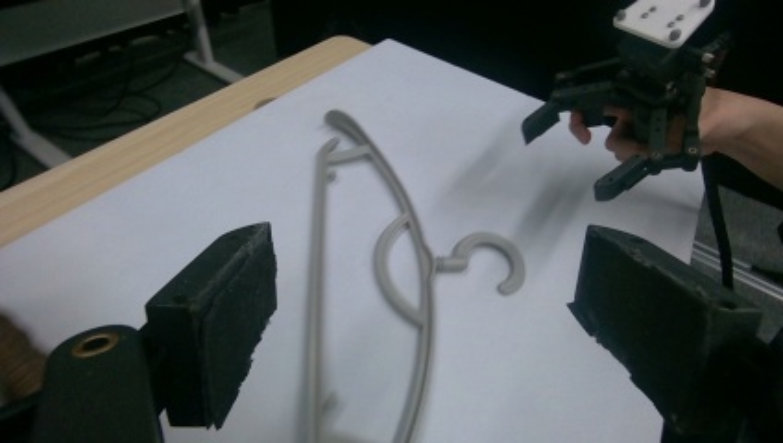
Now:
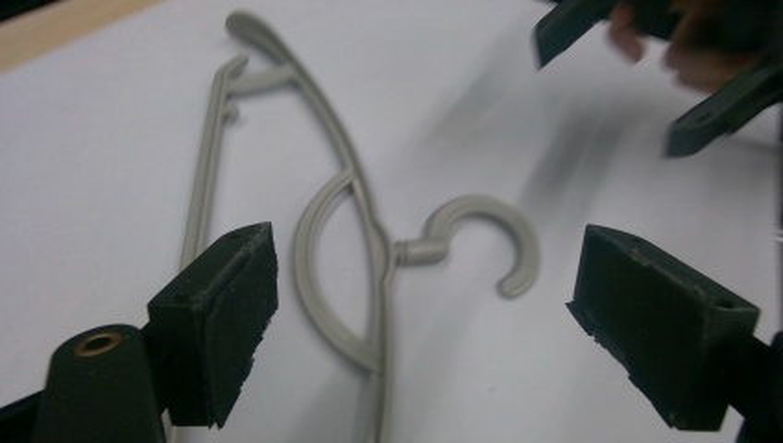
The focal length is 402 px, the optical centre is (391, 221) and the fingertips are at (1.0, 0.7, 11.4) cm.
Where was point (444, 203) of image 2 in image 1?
[465, 236]
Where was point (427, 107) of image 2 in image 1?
[454, 173]
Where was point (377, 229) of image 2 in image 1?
[425, 249]
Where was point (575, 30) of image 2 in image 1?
[547, 123]
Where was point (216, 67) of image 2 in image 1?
[320, 145]
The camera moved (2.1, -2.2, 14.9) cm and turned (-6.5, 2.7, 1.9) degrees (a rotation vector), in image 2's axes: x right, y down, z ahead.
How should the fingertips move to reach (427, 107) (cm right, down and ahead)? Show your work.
Same point in image 1: (454, 173)
Lens distortion: small
With the camera's turn undone = (454, 173) rotated by (6.5, -2.7, -1.9) degrees = (433, 125)
Shift in y = 125 - 107 = 18 px
Pixels from centre = 125 - 221 = -96 px
Depth = (focal length * move down - pixels from centre * move ahead) / shift = (402 * (-2.2) - (-96) * 14.9) / 18 = (-884.4 - (-1430.4)) / 18 = 546 / 18 = 30.3 cm
Right of the camera = (x - centre x) * depth / focal length = (427 - 391) * 30.3 / 402 = 2.7 cm
Down from the camera = (y - centre y) * depth / focal length = (107 - 221) * 30.3 / 402 = -8.6 cm
From the fingertips = (right, down, depth) - fingertips = (2.7, -8.6, 30.3) - (1.0, 0.7, 11.4) = (1.7, -9.3, 18.9) cm
Between the fingers? no
